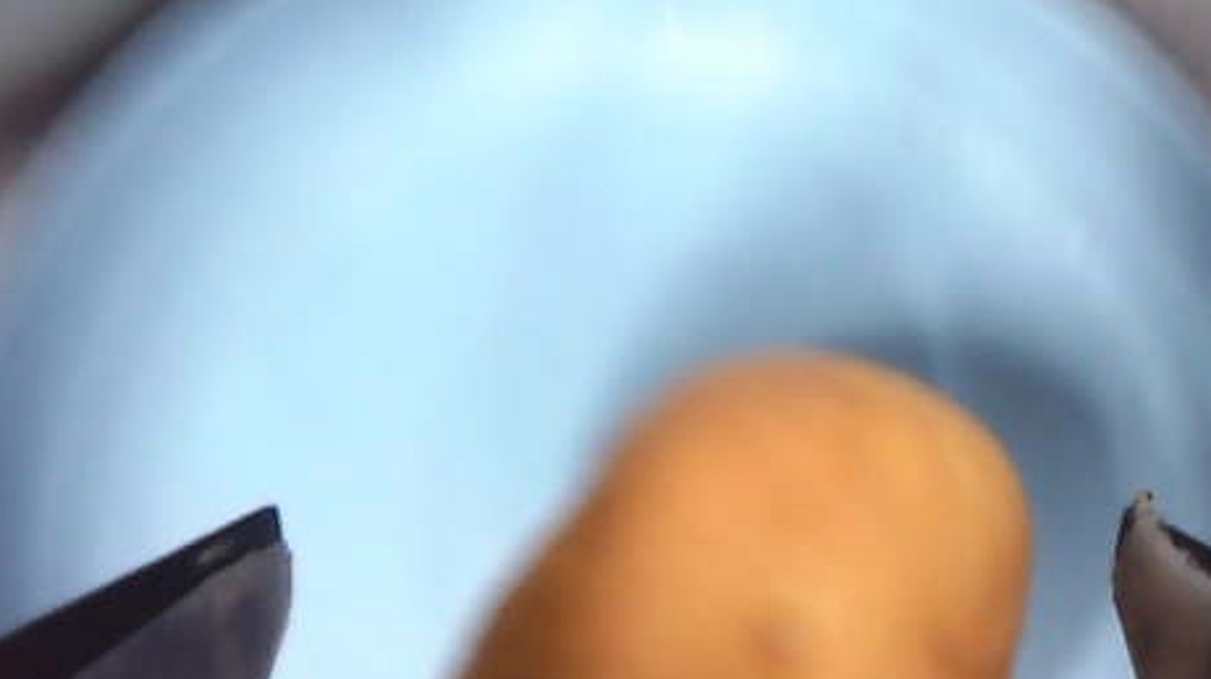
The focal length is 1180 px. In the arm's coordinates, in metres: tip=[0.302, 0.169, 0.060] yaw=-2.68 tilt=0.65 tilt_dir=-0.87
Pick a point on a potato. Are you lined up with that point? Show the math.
Potato: at (743, 643)
Spot straight below the gripper: (706, 539)
Offset right in the picture ≈ 0.007 m
Offset up in the picture ≈ -0.011 m
Picture right, in the arm's axes = (cos(yaw), sin(yaw)) = (cos(-2.68), sin(-2.68)) = (-0.895, -0.445)
Picture up, in the arm's axes = (-sin(yaw), cos(yaw)) = (0.445, -0.895)
Move = offset right × picture right + offset up × picture up = 0.007 × (-0.895, -0.445) + (-0.011) × (0.445, -0.895) = (-0.011, 0.007) m
New position = tip + move = (0.302, 0.169) + (-0.011, 0.007) = (0.291, 0.176) m
Length of the move = √((-0.011)² + 0.007²) = 0.013 m
Lined up (within 0.02 m)? 0.013 < 0.02, so yes
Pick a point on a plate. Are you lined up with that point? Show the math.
Plate: at (373, 260)
Spot straight below the gripper: (706, 539)
Offset right in the picture ≈ -0.060 m
Offset up in the picture ≈ 0.045 m
Picture right, in the arm's axes = (cos(yaw), sin(yaw)) = (cos(-2.68), sin(-2.68)) = (-0.895, -0.445)
Picture up, in the arm's axes = (-sin(yaw), cos(yaw)) = (0.445, -0.895)
Move = offset right × picture right + offset up × picture up = -0.060 × (-0.895, -0.445) + 0.045 × (0.445, -0.895) = (0.074, -0.014) m
New position = tip + move = (0.302, 0.169) + (0.074, -0.014) = (0.376, 0.155) m
Length of the move = √(0.074² + (-0.014)²) = 0.075 m
Lined up (within 0.02 m)? 0.075 ≥ 0.02, so no
